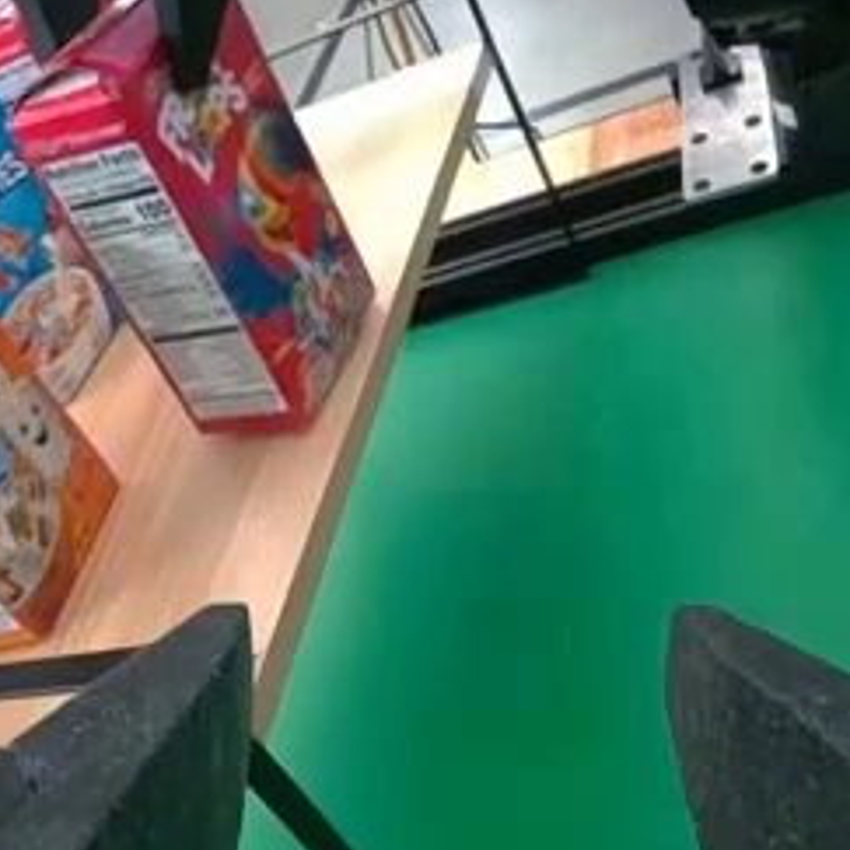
[request] Turn this picture through a half turn: is the red box at <183, 176> then on the left or right of it?
[reply] right
[request] For someone facing the lens head-on, which arm, right or left, would have to reach across their body to touch the red box at <183, 176>?
[reply] left
